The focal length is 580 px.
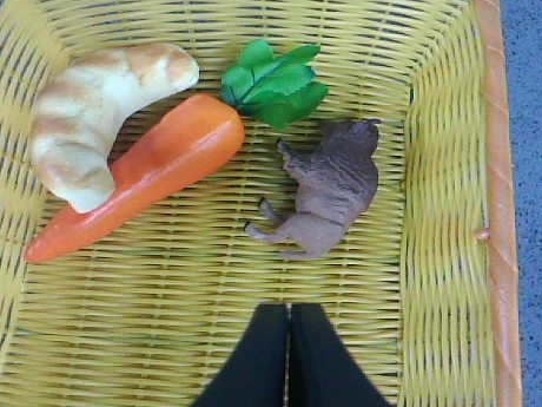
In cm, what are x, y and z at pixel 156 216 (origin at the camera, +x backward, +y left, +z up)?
(-34.5, 6.8, -0.8)

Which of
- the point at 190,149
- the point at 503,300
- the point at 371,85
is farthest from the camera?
the point at 371,85

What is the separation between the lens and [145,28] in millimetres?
356

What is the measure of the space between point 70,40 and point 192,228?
137 millimetres

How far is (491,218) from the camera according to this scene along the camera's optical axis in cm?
28.4

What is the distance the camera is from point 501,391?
0.258 metres

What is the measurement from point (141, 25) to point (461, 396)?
273 mm

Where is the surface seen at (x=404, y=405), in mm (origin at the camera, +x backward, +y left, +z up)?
(-307, -71, -107)

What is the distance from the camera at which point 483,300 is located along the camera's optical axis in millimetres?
276

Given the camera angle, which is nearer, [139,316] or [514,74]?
[139,316]

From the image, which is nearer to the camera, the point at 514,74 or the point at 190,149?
the point at 190,149

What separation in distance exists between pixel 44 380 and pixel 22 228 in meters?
0.085

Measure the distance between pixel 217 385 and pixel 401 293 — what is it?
0.259 metres

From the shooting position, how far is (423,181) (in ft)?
1.094

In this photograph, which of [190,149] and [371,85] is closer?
[190,149]

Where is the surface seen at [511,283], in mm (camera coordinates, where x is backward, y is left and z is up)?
(-271, -113, -38)

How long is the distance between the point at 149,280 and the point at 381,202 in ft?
0.469

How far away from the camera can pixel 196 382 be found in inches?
12.55

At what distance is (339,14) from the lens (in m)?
0.344

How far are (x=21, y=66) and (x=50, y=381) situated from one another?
176mm

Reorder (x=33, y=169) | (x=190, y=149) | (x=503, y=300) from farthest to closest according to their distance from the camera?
1. (x=33, y=169)
2. (x=190, y=149)
3. (x=503, y=300)

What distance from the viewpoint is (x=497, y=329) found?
0.876 ft

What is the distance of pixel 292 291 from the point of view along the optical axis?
331mm
